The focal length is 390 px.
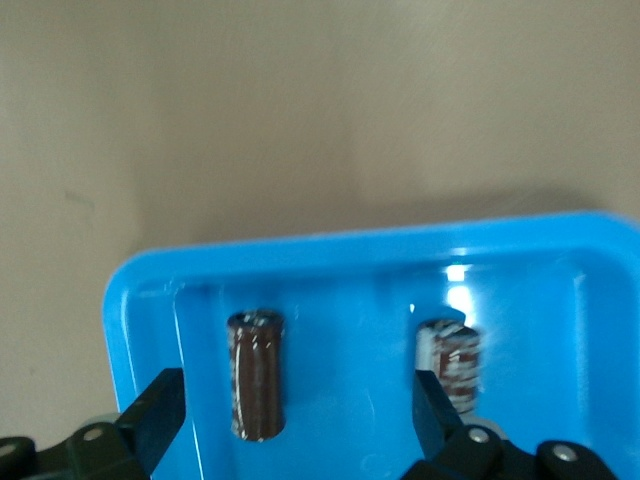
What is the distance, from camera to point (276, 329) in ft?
0.630

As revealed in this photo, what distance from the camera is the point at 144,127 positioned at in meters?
0.212

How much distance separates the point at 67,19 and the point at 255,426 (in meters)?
0.240

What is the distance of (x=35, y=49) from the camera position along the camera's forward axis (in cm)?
21.5

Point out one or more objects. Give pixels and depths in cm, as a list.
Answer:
- dark brown electrolytic capacitor (257, 375): 19.2 cm
- tray (350, 260): 17.1 cm

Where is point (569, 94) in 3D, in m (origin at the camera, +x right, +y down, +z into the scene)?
(0.113, -0.069, 0.176)

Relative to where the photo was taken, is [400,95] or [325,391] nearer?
[400,95]

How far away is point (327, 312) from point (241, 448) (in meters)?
0.101

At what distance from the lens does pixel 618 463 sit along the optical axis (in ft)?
0.592

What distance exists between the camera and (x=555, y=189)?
18.3 centimetres

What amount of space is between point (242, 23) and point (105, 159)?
0.107m

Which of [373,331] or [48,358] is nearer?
[373,331]

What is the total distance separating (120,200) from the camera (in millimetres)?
220

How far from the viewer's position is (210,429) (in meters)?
0.228

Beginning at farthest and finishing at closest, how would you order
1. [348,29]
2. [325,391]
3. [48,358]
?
1. [48,358]
2. [325,391]
3. [348,29]

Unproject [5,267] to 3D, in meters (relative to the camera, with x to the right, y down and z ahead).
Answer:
(-0.198, 0.014, 0.239)

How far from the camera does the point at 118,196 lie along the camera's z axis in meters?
0.220

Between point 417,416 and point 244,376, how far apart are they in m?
0.088
